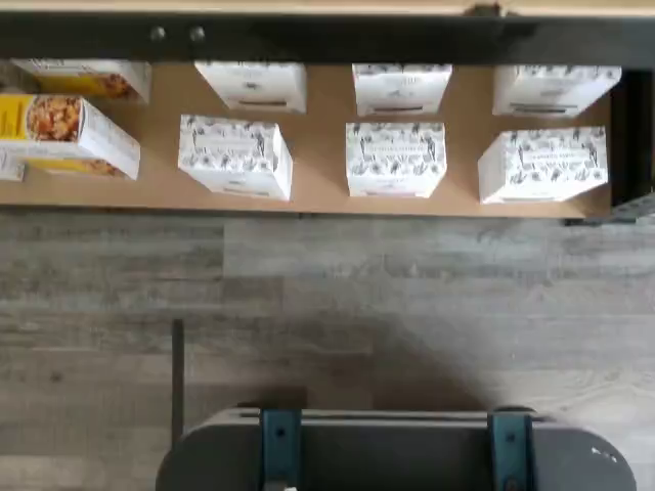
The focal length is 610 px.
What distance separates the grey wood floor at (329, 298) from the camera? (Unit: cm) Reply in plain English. Around 100.0 centimeters.
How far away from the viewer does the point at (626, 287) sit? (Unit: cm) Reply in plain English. It's 97.1 centimeters away.
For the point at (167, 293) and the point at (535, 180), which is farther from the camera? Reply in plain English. the point at (167, 293)
